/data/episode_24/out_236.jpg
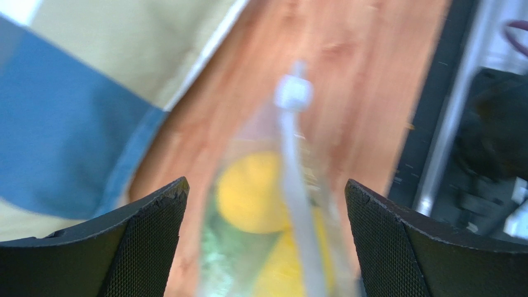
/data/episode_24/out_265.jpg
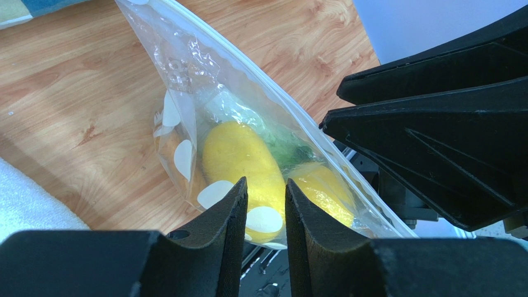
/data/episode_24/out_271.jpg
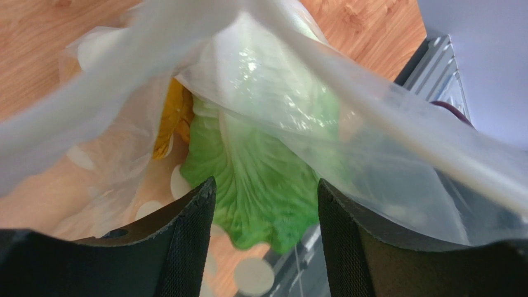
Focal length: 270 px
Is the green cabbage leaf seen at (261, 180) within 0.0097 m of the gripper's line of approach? No.
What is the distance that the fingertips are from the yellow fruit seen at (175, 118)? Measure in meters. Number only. 0.089
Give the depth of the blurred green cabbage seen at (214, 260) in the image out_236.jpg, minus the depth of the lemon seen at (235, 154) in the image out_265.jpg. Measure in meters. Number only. 0.155
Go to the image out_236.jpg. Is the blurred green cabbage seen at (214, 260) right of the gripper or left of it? left
